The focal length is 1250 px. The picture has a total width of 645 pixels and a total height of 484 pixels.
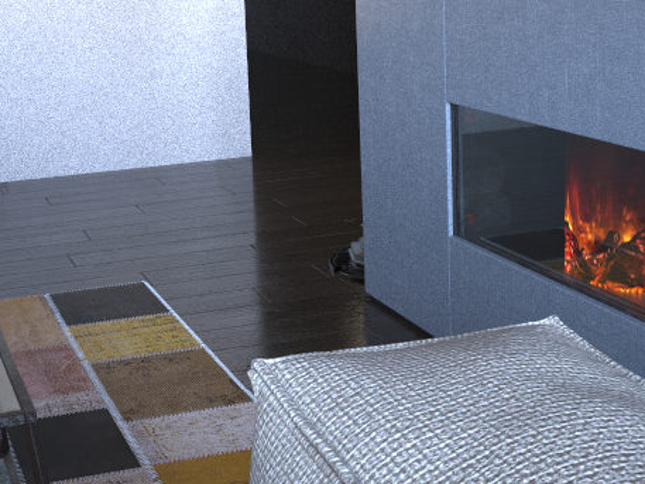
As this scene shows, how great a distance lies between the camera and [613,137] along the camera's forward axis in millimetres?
2174

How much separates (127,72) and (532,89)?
298 cm

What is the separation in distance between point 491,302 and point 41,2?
2885 millimetres

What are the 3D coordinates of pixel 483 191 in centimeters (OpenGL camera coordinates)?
(34, 11, -267)

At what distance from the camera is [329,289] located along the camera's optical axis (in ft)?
11.1

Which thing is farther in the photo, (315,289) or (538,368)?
(315,289)

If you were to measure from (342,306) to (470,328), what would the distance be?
542mm

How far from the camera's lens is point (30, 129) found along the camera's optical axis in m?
4.99

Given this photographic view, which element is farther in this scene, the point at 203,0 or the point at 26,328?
the point at 203,0

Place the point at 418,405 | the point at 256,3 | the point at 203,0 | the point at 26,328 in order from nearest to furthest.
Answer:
the point at 418,405 < the point at 26,328 < the point at 203,0 < the point at 256,3

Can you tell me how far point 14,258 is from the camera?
3804mm

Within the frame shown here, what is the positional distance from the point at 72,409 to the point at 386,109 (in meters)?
1.05

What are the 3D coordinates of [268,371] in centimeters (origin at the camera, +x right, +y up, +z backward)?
(-4, -9, -92)

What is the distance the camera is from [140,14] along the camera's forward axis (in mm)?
5056

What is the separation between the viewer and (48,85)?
16.3 feet

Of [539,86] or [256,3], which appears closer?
[539,86]

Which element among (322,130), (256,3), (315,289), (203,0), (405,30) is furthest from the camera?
(256,3)

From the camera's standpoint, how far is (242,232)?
4047mm

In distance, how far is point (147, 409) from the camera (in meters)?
2.56

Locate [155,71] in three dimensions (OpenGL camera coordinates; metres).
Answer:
(-0.69, 0.71, -5.13)

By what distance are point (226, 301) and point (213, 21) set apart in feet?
7.09

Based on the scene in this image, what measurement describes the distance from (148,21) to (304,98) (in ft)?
6.90

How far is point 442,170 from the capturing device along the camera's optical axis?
9.17ft
